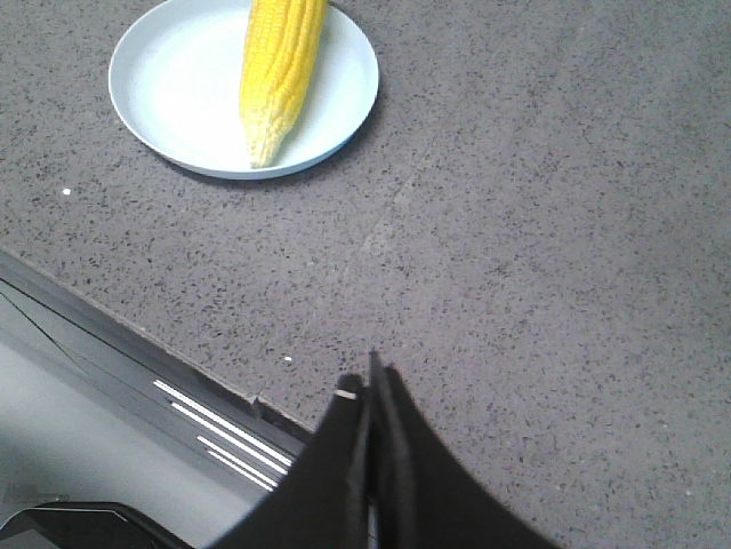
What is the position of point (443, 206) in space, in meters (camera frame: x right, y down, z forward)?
(0.055, -0.037, 0.375)

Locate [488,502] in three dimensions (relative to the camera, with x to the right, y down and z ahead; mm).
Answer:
(16, 30, 70)

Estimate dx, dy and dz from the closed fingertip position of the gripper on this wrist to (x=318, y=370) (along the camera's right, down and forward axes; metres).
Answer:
(-0.027, 0.028, 0.195)

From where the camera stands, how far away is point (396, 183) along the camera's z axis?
382 millimetres

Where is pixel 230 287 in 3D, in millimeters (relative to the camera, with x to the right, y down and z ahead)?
(-78, 16, 332)

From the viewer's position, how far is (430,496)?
0.071m

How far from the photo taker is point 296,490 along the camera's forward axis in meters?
0.073

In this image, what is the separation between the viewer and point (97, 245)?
13.37 inches

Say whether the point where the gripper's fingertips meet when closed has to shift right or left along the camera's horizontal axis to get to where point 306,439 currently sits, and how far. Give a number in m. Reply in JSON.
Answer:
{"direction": "left", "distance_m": 0.034}

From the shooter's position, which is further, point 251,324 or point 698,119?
point 698,119

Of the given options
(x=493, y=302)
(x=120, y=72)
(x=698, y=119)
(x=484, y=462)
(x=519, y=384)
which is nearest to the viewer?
(x=484, y=462)

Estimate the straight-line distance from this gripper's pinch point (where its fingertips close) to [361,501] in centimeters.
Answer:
4.4

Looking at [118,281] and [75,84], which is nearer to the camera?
[118,281]

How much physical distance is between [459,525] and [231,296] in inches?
10.99

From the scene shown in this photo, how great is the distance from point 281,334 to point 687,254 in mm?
268

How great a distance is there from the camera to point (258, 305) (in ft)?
1.076

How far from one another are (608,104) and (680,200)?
3.73 inches

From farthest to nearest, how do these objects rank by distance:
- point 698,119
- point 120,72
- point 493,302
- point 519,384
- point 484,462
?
point 698,119 > point 120,72 > point 493,302 > point 519,384 > point 484,462

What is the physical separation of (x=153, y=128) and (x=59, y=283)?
0.120m

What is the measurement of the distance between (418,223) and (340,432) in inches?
11.27

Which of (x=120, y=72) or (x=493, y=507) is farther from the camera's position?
(x=120, y=72)

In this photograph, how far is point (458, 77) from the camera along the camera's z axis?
43.9cm

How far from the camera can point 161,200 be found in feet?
1.179

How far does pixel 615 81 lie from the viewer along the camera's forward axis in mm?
452

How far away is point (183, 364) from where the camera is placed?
1.039ft

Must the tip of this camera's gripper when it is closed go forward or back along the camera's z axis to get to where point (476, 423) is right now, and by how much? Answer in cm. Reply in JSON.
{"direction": "forward", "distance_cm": 18.8}

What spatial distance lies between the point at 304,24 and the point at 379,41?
85 mm
